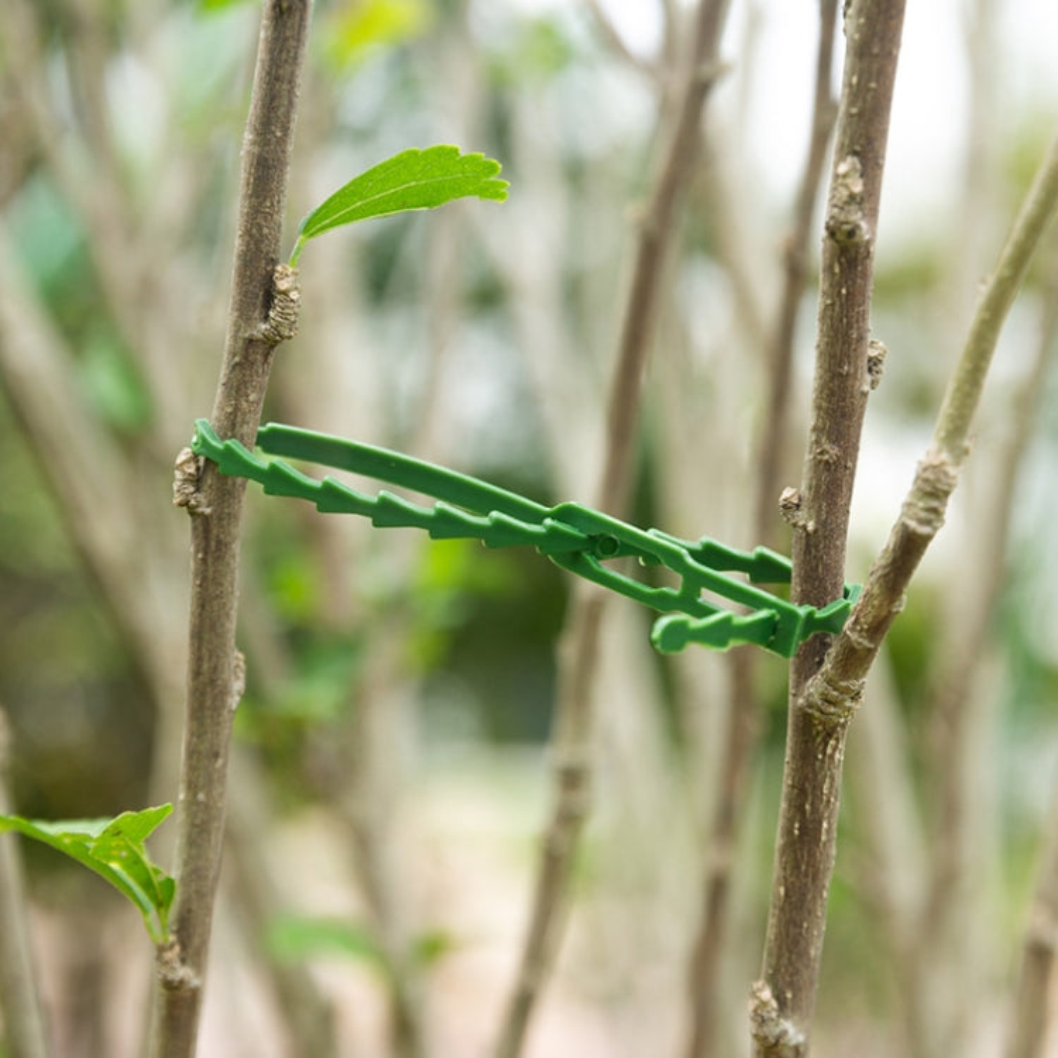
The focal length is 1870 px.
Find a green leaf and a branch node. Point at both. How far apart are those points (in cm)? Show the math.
Green leaf: pixel (406, 189), depth: about 25.2 cm
Branch node: pixel (848, 205), depth: about 24.6 cm
Offset across the image: about 5.9 cm
Depth offset = 25.2 - 24.6 = 0.6 cm
Distance = sqrt(offset across the image^2 + depth offset^2) = sqrt(5.9^2 + 0.6^2) = 5.9 cm
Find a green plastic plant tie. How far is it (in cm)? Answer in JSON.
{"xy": [542, 532], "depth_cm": 25.5}
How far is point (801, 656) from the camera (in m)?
0.259
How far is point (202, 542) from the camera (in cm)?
25.6
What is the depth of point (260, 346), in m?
0.250
